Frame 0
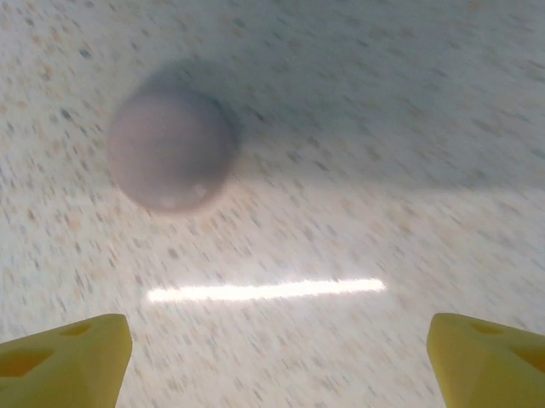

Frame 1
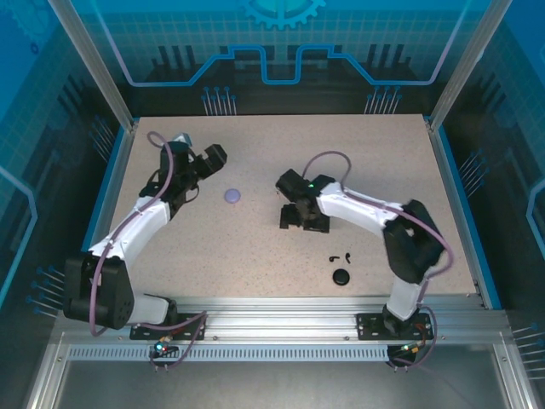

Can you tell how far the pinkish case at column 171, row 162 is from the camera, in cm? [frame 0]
Approx. 12.0 centimeters
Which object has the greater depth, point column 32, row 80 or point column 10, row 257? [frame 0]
Point column 10, row 257
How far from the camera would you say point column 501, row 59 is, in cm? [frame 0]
Approx. 12.2 centimeters
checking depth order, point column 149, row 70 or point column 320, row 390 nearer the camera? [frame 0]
Point column 149, row 70
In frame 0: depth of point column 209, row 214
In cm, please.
Approx. 14.6 centimeters
